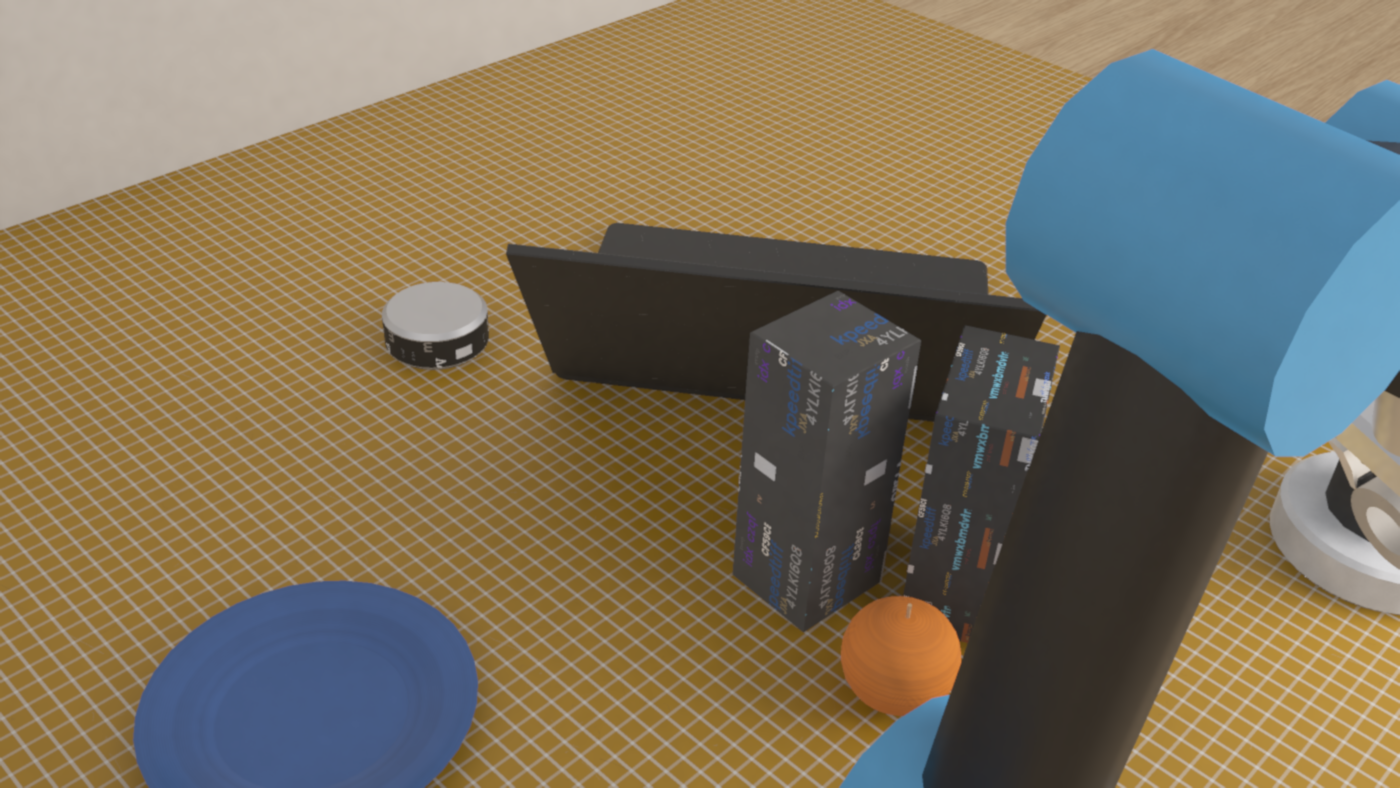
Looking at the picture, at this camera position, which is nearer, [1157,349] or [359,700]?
[1157,349]

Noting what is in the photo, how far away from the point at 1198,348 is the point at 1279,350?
0.095 ft

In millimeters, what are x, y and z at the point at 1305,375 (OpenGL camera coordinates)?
(191, 6, -435)

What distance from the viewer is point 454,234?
128.6cm

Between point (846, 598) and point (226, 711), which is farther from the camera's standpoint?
point (846, 598)

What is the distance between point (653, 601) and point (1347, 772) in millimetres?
438

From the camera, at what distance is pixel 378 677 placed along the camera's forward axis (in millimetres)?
852

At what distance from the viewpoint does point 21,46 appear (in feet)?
3.939

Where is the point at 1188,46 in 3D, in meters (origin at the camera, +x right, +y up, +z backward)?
(1.273, 0.906, -3.595)

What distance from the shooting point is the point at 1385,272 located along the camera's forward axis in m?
0.432

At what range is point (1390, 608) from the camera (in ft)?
3.046

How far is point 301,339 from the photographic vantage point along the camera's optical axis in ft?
3.747

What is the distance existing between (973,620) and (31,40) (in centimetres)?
94.1

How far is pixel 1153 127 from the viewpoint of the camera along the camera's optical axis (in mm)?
457

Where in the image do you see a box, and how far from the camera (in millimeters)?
[977, 468], 815 millimeters

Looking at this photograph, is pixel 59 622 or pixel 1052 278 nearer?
pixel 1052 278

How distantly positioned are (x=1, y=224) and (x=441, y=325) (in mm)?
469

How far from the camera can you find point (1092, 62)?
11.441 feet
